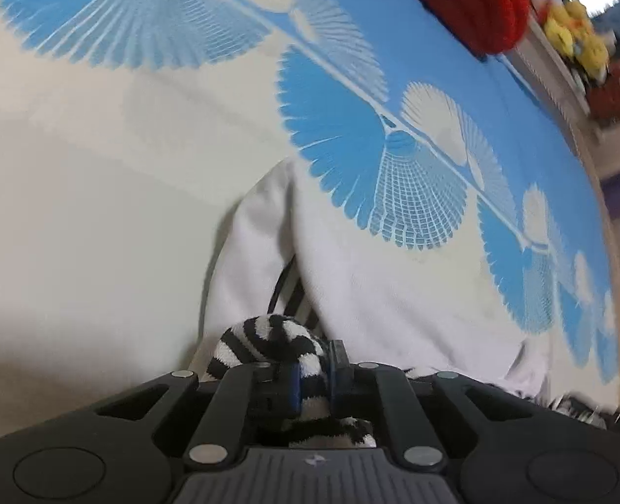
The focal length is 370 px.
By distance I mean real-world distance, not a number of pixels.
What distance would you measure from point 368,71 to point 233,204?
0.849 ft

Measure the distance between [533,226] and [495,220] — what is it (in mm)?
161

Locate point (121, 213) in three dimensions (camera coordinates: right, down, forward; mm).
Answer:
(-108, -22, 189)

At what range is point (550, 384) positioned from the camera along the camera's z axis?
44.7 centimetres

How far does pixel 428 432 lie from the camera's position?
65mm

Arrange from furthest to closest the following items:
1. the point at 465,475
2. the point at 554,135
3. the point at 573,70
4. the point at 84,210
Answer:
the point at 573,70 > the point at 554,135 > the point at 84,210 > the point at 465,475

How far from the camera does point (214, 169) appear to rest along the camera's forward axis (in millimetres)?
233

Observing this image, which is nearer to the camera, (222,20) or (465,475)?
(465,475)

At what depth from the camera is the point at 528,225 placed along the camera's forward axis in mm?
546

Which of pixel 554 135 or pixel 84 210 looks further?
pixel 554 135

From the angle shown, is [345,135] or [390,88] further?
[390,88]

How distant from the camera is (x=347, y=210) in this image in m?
0.297

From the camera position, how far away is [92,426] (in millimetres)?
61

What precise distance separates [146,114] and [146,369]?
15.9 centimetres

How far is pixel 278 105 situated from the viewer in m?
0.284

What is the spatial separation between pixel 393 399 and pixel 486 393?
25 millimetres

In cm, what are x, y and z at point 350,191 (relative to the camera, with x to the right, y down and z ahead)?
(3.4, -5.1, 30.5)

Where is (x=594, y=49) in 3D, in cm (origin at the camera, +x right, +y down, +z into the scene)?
(114.4, -83.5, 97.4)

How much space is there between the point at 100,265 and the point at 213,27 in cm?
22.0

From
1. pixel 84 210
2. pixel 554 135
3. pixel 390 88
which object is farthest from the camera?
pixel 554 135

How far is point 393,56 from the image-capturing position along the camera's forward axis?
17.18 inches

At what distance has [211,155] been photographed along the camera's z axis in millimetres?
234

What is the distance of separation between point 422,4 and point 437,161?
454 millimetres
